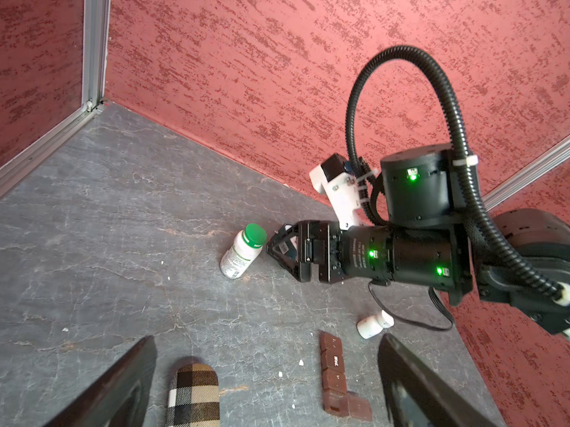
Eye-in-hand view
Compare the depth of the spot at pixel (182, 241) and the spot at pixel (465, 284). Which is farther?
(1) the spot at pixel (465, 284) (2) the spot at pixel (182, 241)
2
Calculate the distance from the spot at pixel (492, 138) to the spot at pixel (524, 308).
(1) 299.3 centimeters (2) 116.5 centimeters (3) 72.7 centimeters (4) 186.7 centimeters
3
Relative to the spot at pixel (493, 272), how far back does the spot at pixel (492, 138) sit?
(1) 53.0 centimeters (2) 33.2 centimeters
1
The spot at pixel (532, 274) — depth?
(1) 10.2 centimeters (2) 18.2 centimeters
2
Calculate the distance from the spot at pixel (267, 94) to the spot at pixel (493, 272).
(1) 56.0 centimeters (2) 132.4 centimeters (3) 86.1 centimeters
1
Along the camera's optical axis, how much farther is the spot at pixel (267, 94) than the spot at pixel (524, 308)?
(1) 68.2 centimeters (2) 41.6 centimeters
2
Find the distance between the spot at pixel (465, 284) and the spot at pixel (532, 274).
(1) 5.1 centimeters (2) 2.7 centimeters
1
